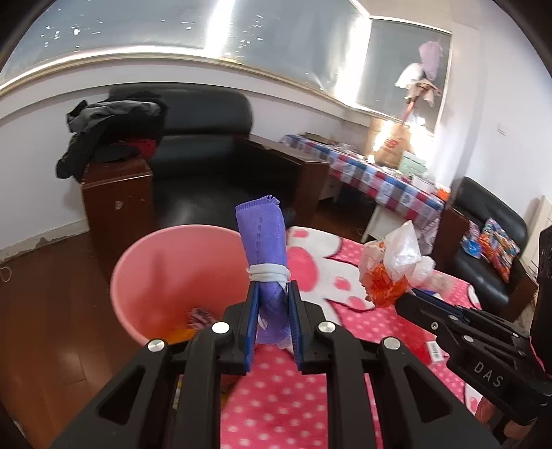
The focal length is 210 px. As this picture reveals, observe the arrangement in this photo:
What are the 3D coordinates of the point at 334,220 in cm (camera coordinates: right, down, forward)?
(49.0, -11.8, 168.9)

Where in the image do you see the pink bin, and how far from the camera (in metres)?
(166, 273), 0.322 metres

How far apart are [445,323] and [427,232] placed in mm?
1233

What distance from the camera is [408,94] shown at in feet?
3.847

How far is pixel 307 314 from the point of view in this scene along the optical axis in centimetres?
9.1

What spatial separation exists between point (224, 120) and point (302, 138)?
2.670 feet

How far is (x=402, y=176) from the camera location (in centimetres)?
126.8

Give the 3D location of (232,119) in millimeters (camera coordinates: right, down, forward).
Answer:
(-227, -617, 1010)

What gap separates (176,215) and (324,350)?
27.93 inches

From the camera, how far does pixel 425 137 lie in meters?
1.363

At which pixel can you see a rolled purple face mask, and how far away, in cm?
(264, 249), 12.4 cm

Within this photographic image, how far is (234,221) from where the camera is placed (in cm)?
72.2

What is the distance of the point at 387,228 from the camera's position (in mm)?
1312

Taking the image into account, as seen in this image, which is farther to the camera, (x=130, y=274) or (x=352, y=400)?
(x=130, y=274)

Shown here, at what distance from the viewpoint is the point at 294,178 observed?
0.816m

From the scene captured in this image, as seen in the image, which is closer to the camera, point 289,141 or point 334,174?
point 334,174

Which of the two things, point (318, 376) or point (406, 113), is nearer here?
point (318, 376)

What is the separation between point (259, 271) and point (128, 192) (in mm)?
444

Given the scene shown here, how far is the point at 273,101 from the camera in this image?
1.350 metres
